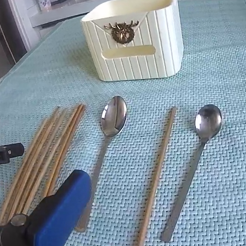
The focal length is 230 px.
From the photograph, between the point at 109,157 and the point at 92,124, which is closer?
the point at 109,157

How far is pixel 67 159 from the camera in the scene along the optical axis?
1.019ft

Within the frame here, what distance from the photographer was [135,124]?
0.33 m

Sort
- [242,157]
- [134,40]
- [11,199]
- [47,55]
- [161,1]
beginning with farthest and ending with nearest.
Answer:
[47,55], [161,1], [134,40], [11,199], [242,157]

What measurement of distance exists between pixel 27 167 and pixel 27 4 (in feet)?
2.83

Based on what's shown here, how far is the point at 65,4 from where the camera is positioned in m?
0.89

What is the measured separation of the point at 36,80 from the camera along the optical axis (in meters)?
0.53

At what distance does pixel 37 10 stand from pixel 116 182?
3.253 feet

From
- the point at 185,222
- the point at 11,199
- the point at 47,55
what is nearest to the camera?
the point at 185,222

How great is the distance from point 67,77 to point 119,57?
0.16m

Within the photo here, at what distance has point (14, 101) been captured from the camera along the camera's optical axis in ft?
1.60

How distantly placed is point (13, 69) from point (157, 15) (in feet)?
1.72

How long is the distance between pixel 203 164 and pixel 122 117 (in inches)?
5.18

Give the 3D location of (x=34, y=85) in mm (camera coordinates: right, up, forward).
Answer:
(-215, 81, 514)

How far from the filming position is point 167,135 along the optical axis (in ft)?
0.94

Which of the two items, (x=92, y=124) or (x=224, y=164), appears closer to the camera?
(x=224, y=164)

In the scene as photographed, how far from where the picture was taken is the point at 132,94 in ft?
1.22

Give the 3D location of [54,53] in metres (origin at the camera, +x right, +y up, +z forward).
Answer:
(-0.206, 0.192, 0.625)

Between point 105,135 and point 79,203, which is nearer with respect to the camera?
point 79,203

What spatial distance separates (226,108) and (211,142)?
65mm

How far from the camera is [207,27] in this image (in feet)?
1.64

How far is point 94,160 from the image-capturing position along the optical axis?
298mm

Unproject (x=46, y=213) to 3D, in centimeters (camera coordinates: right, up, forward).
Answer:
(-3.5, -3.9, 9.1)
